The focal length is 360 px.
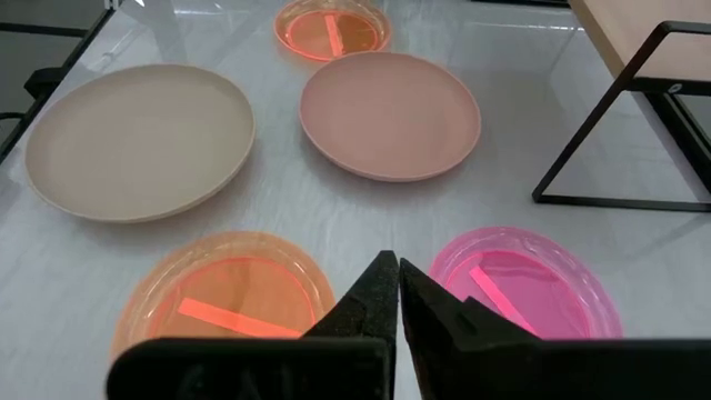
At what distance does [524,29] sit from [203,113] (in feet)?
1.552

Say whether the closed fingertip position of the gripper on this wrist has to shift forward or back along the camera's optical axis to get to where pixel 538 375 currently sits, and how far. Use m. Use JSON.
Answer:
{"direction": "back", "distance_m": 0.073}

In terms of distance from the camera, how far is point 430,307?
0.071m

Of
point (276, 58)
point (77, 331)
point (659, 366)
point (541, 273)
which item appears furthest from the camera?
point (276, 58)

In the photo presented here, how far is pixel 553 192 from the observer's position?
1.194ft

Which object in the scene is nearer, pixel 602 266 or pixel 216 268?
pixel 216 268

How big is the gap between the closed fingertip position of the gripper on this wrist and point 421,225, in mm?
227

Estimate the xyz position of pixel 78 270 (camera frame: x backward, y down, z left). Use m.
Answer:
(-0.282, 0.054, 0.221)

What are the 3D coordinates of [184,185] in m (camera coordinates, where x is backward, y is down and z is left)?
(-0.324, -0.016, 0.156)

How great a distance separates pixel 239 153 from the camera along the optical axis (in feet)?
1.099

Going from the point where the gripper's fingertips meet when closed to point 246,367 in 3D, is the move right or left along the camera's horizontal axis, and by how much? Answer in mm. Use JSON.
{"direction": "left", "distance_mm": 22}

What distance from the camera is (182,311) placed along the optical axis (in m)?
0.268

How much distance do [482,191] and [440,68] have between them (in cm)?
16.3

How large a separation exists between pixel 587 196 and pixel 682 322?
131 mm

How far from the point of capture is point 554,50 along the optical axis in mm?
510

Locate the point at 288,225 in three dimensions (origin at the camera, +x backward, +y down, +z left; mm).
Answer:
(-320, 20, 62)

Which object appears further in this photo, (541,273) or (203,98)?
(203,98)

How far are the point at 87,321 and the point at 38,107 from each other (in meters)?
0.263

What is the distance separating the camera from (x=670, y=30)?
8.35 inches

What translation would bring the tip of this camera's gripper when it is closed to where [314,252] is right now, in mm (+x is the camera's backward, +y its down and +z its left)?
(-198, 24, 47)

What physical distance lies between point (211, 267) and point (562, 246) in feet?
1.016

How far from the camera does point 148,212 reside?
0.996 feet

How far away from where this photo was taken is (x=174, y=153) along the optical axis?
0.345 meters

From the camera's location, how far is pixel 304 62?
452 millimetres

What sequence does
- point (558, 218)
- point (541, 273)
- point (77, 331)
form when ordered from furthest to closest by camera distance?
1. point (558, 218)
2. point (541, 273)
3. point (77, 331)

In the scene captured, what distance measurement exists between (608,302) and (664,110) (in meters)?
0.296
